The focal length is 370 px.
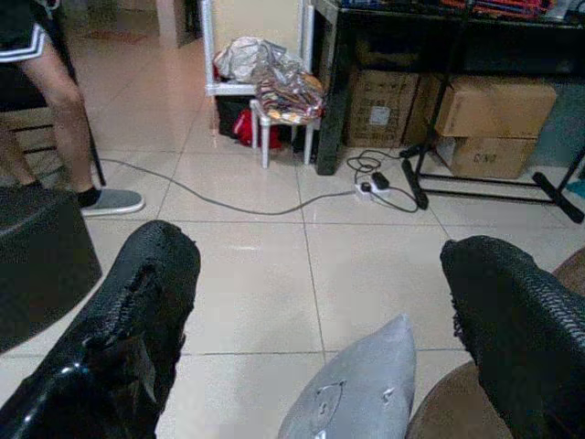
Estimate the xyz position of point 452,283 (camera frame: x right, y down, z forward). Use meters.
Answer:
(0.042, 0.018, 0.100)

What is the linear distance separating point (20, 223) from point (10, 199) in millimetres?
101

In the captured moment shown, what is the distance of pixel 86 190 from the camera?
1325 mm

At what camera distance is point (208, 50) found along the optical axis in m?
1.711

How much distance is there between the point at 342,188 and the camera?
160.6 centimetres

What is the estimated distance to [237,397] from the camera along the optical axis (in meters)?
0.889

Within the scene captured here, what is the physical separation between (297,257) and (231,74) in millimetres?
1047

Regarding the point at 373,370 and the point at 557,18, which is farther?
the point at 557,18

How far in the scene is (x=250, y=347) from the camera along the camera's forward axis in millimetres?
989

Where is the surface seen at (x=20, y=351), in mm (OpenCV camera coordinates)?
(-697, 342, 947)

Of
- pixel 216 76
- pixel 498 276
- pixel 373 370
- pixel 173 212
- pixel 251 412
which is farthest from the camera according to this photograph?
pixel 216 76

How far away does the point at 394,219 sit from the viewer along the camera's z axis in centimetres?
146.0

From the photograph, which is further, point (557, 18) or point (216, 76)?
point (216, 76)

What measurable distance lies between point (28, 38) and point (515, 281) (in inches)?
52.63

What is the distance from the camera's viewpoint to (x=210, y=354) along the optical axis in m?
0.969

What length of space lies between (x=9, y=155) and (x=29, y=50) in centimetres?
41.0

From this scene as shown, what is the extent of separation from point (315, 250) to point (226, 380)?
531mm

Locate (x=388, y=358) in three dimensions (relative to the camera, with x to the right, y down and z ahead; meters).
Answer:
(0.145, 0.220, 0.582)

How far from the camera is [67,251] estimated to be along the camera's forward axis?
0.988 m

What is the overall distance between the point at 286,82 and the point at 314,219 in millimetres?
546

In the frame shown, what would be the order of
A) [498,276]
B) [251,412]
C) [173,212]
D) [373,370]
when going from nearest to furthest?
[498,276] < [373,370] < [251,412] < [173,212]

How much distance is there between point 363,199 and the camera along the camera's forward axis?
154.9cm

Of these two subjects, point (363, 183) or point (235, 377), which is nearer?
point (235, 377)
